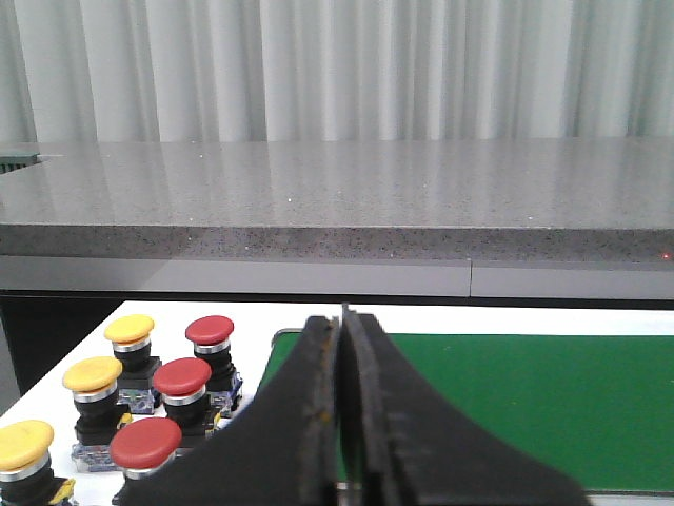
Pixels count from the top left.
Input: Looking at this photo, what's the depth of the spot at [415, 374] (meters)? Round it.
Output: Approx. 0.09m.
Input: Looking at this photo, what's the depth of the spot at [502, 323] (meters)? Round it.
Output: Approx. 0.55m.
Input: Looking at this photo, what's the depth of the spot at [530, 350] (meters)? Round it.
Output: Approx. 0.38m.
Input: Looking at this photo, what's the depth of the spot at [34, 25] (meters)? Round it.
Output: Approx. 1.13m.
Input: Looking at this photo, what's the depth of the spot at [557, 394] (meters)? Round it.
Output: Approx. 0.33m.
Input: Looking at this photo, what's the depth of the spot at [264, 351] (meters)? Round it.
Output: Approx. 0.52m.
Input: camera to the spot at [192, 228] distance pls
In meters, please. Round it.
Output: Approx. 0.60m.
